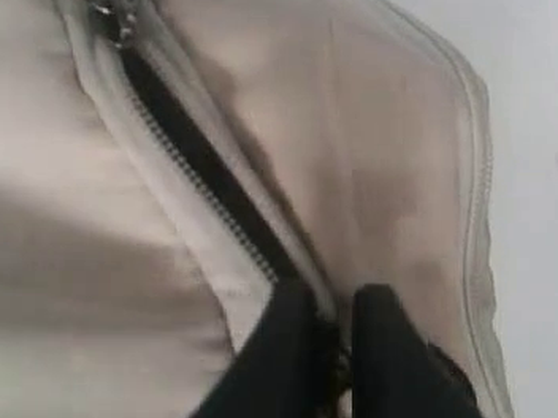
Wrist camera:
Operator: I'd like the distance from the camera to the spot at (392, 357).
1. 2.2 inches 2. 3.7 inches 3. 6.2 inches
Robot: 2. 3.7 inches
Operator: Find the distance between the spot at (382, 317) and the camera.
1. 7.5 inches 2. 4.2 inches
Robot: 2. 4.2 inches
Operator: distance camera the spot at (386, 363)
1. 6.9 inches 2. 3.6 inches
Robot: 2. 3.6 inches
